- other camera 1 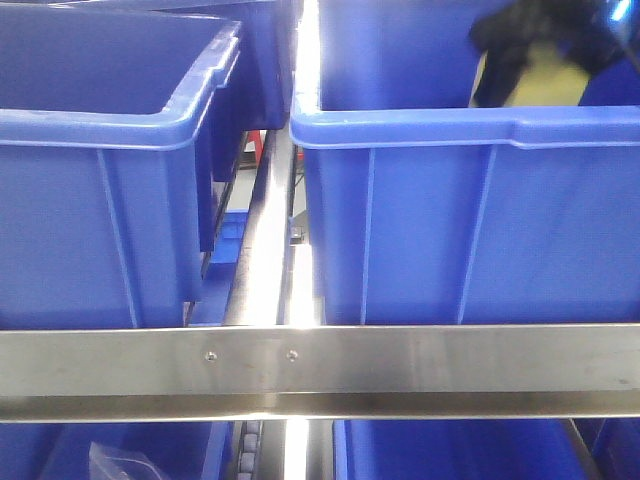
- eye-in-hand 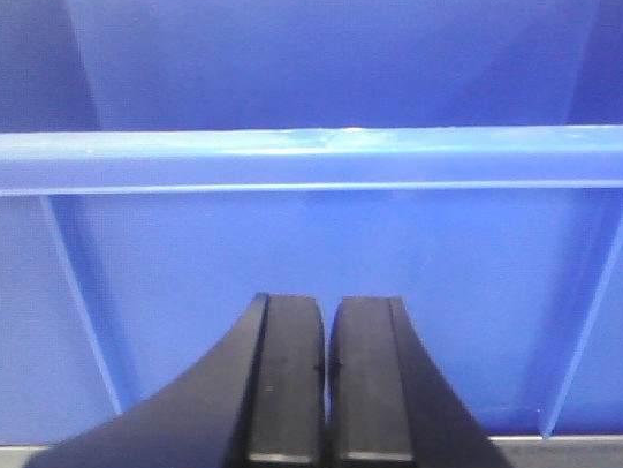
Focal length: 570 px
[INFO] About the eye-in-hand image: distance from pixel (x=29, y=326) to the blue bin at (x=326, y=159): 15cm
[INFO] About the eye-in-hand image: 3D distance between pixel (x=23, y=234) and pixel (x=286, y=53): 32cm
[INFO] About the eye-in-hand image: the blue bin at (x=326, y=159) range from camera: 18cm
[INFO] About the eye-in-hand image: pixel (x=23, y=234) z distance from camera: 21cm
